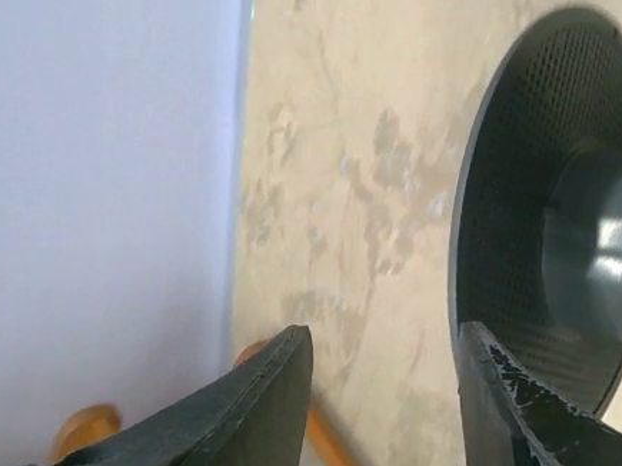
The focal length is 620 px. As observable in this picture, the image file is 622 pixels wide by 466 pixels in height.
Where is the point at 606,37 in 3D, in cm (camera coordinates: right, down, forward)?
(12.5, -8.3, 24.2)

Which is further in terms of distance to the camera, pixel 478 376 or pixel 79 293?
pixel 79 293

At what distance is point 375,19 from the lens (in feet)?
1.580

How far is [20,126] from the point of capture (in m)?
0.528

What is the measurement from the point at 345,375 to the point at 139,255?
0.229 m

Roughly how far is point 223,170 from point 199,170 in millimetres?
24

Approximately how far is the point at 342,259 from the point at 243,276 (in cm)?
13.7

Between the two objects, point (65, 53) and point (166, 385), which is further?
point (166, 385)

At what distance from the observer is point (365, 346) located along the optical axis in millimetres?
493

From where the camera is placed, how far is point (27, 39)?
0.522 meters

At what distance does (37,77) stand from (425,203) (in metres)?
0.325

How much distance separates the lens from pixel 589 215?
218 mm

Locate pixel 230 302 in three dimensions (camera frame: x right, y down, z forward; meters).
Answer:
(-0.076, 0.069, 0.633)

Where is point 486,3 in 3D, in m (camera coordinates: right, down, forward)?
(0.120, -0.156, 0.404)

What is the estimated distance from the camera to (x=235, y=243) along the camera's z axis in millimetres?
624

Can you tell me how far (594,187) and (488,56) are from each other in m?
0.210

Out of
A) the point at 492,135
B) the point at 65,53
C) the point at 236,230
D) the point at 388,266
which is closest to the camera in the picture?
the point at 492,135

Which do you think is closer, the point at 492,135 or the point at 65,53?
the point at 492,135

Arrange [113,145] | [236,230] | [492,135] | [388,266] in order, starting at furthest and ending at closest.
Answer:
[236,230], [113,145], [388,266], [492,135]

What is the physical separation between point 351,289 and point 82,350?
25.1cm

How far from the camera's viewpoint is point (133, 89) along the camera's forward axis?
0.581 m

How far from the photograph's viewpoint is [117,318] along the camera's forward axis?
0.599 m

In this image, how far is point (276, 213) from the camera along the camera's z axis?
575 millimetres
